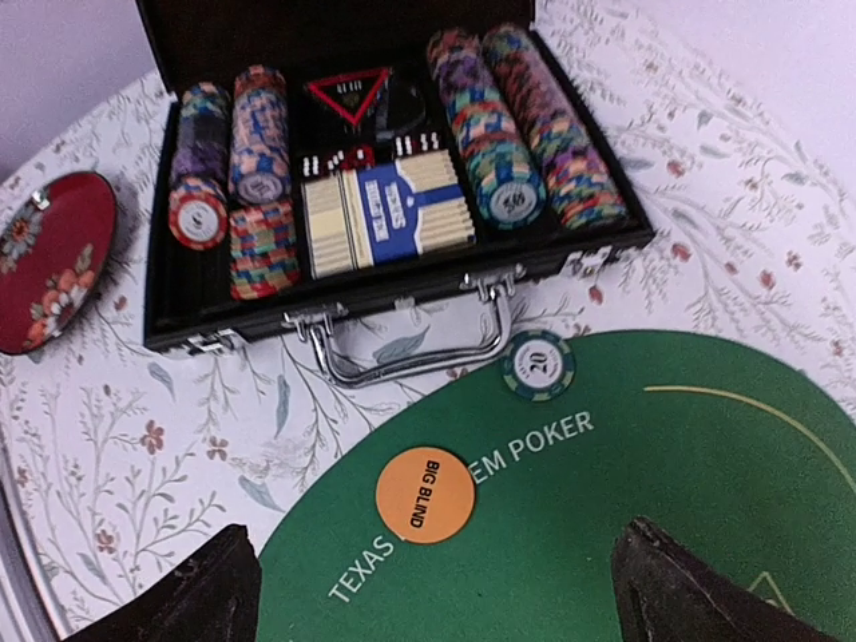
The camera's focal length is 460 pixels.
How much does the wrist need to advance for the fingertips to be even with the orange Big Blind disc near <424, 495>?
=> About 9.4 cm
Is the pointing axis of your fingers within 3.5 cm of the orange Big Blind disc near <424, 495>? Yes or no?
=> No
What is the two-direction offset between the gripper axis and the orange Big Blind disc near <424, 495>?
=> Left: 0.4 cm, down: 8.3 cm
